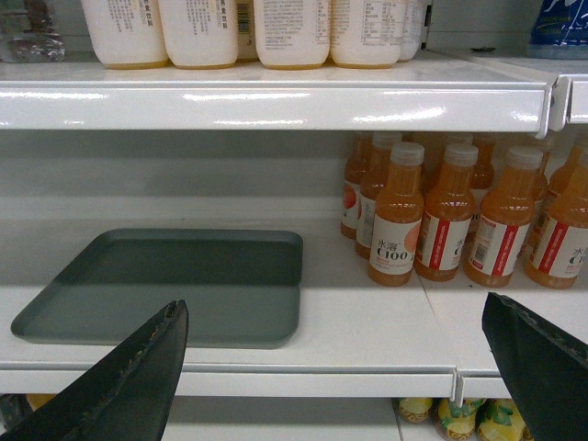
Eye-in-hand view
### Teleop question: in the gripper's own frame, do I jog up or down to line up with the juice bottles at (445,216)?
The gripper should go down.

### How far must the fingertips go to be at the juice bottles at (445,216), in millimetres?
I'd put it at 431 mm.

